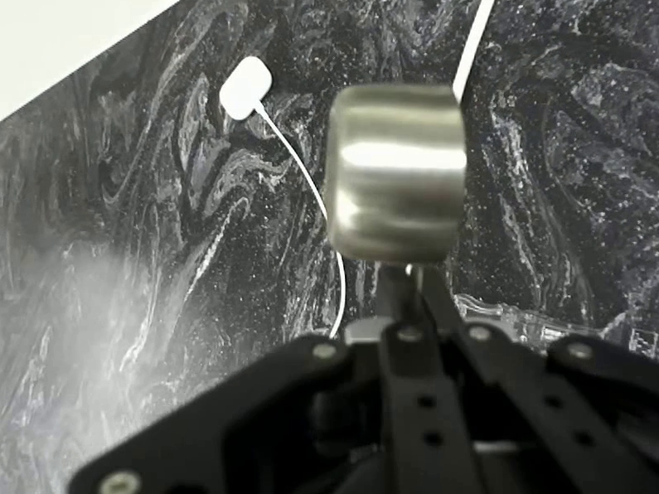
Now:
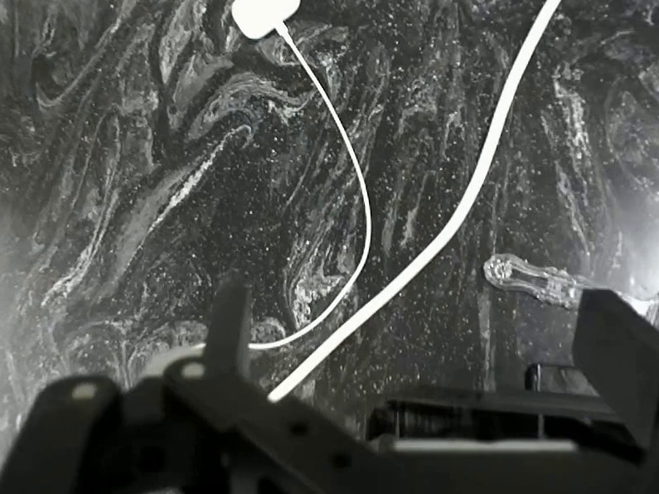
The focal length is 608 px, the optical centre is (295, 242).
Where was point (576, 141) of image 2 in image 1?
[516, 170]
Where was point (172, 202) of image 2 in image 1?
[197, 274]
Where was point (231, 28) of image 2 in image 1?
[226, 113]
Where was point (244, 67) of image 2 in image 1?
[239, 145]
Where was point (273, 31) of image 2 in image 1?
[253, 111]
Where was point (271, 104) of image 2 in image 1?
[260, 176]
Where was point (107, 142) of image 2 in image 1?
[150, 228]
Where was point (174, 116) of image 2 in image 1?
[193, 198]
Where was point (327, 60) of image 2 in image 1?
[299, 127]
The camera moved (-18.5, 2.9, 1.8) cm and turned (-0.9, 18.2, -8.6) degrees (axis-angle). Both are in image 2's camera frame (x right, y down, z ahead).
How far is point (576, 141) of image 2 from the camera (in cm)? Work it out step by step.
In image 1: (516, 170)
Lens distortion: small
With the camera's turn undone = (516, 170) rotated by (0.9, -18.2, 8.6) degrees = (323, 183)
Shift in x = 323 - 576 = -253 px
Pixels from centre = 323 - 295 = 28 px
Depth = (focal length × move right - pixels from centre × move ahead) / shift = (608 × (-18.5) - 28 × 1.8) / (-253) = (-11248 - 50.4) / (-253) = -11298.4 / (-253) = 44.7 cm
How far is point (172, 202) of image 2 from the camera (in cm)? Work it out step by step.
In image 1: (197, 274)
Lens distortion: small
With the camera's turn undone = (197, 274) rotated by (0.9, -18.2, 8.6) degrees = (-22, 235)
Shift in x = -22 - 172 = -194 px
Pixels from centre = -22 - 295 = -317 px
Depth = (focal length × move right - pixels from centre × move ahead) / shift = (608 × (-18.5) - (-317) × 1.8) / (-194) = (-11248 - (-570.6)) / (-194) = -10677.4 / (-194) = 55.0 cm
